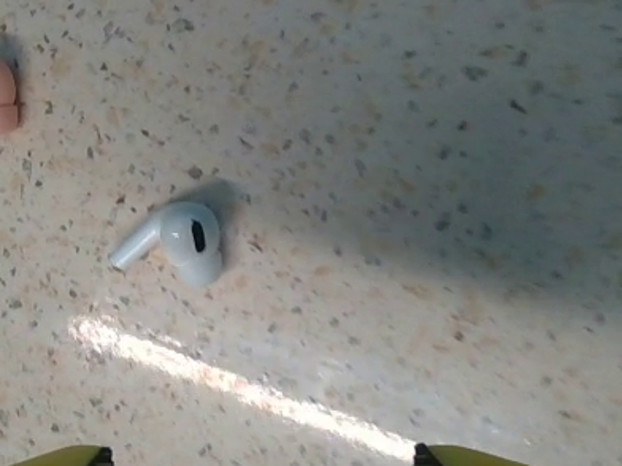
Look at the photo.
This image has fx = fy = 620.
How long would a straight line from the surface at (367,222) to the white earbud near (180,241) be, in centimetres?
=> Approximately 4.5 cm
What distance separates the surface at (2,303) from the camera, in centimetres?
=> Approximately 17.7 cm
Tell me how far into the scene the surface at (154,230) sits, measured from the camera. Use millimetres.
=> Approximately 157 mm
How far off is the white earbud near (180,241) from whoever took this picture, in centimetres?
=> Approximately 14.7 cm
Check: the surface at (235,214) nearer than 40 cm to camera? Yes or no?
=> Yes
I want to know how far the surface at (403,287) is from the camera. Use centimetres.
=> Approximately 15.2 cm
